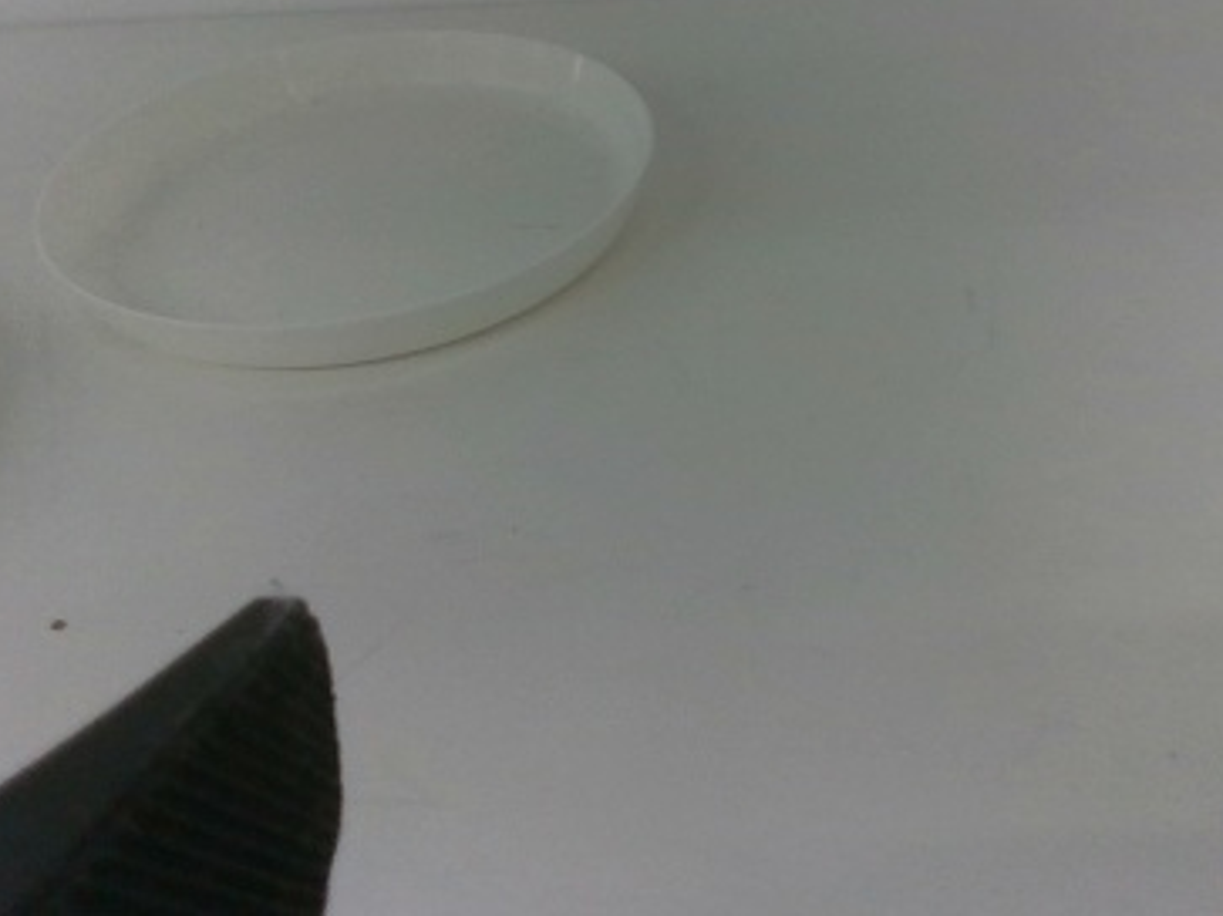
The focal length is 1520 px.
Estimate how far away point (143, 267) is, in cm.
45.7
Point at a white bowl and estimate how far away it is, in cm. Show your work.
Position in the image: (335, 207)
Edges: (51, 266), (653, 132)
Span in pixels = √((653 − 51)² + (266 − 132)²) = 617 px
True span ≈ 18.3 cm
Distance = focal length × true span / span in pixels = 1520 × 18.3 / 617 = 45.1 cm
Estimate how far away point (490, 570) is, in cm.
34.7
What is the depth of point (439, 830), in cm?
28.9
